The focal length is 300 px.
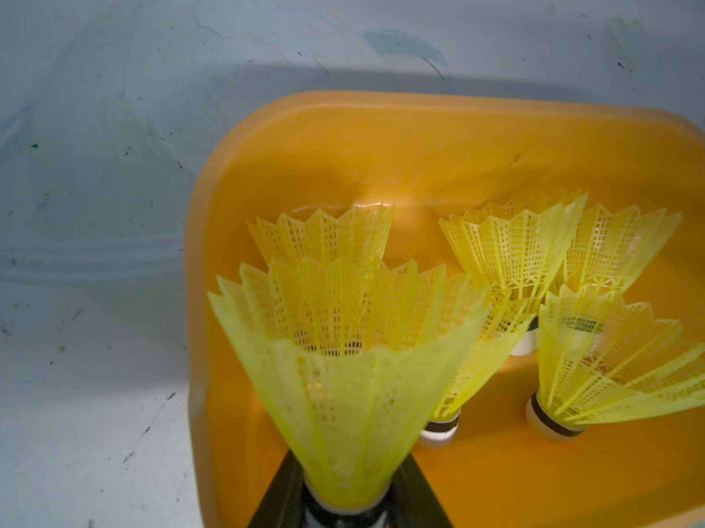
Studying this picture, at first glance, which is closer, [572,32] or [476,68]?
[476,68]

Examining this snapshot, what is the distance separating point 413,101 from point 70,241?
0.163m

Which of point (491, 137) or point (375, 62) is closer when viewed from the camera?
point (491, 137)

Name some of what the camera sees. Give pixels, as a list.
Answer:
- storage box (436, 104)
- shuttlecock (347, 388)

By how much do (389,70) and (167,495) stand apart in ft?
0.806

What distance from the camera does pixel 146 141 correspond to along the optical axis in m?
0.150

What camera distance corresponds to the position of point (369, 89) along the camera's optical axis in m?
0.184

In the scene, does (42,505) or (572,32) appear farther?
(572,32)

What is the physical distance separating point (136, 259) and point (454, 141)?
6.11 inches

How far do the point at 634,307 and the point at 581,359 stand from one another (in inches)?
1.55

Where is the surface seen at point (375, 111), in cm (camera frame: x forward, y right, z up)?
(10.9, 0.8, 5.0)

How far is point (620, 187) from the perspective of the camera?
0.151m

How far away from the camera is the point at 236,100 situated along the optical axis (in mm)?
164

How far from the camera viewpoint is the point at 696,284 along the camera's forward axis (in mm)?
149

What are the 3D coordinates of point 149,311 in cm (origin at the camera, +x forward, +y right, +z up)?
(14.0, -9.9, -2.2)

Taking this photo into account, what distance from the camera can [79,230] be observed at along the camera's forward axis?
138mm

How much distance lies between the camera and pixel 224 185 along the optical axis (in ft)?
0.309

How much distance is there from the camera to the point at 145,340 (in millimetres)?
138
